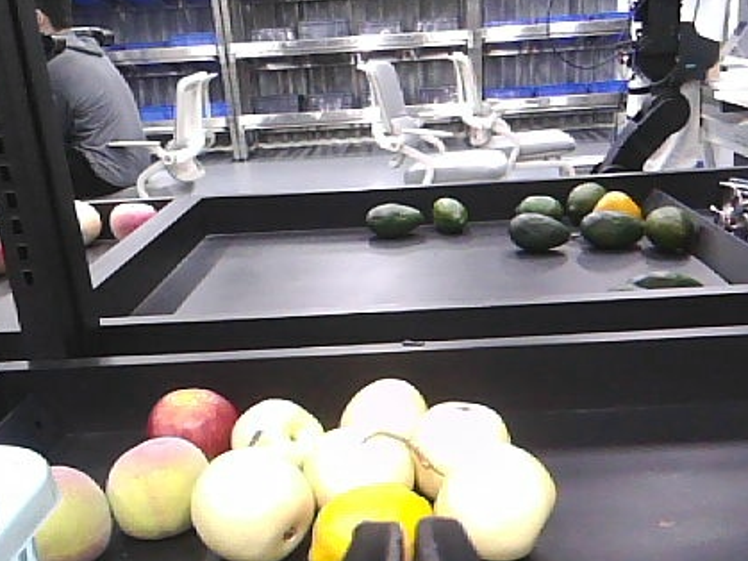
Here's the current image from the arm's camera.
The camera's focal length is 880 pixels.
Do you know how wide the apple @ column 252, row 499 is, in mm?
85 millimeters
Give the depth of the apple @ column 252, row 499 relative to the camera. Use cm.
60.6 centimeters
